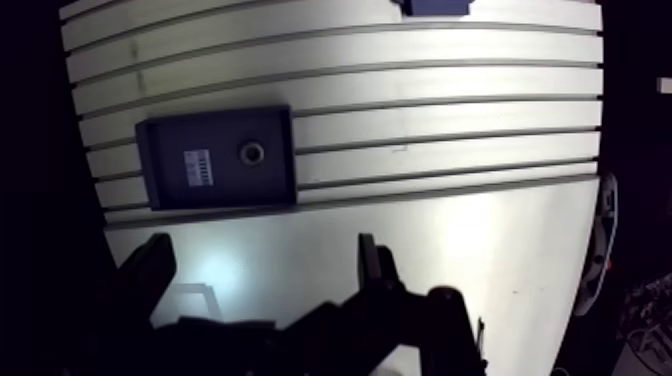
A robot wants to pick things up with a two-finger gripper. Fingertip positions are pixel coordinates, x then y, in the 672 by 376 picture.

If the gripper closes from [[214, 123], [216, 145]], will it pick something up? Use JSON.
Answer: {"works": false, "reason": "misses"}

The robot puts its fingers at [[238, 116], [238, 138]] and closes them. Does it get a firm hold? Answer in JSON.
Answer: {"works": false, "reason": "too_narrow"}

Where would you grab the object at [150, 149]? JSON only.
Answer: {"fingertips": [[211, 103], [214, 125]]}

